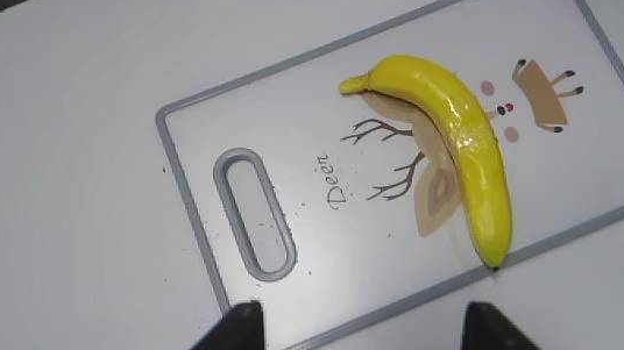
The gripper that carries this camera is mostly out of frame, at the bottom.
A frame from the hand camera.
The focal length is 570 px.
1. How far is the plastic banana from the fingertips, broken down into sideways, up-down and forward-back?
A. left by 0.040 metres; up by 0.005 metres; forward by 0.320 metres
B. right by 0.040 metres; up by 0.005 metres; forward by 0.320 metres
B. right by 0.040 metres; up by 0.005 metres; forward by 0.320 metres
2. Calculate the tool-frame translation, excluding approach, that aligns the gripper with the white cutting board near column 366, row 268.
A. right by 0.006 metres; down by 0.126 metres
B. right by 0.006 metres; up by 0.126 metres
A. right by 0.006 metres; down by 0.126 metres
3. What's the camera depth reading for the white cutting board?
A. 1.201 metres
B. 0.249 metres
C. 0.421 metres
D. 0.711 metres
C. 0.421 metres
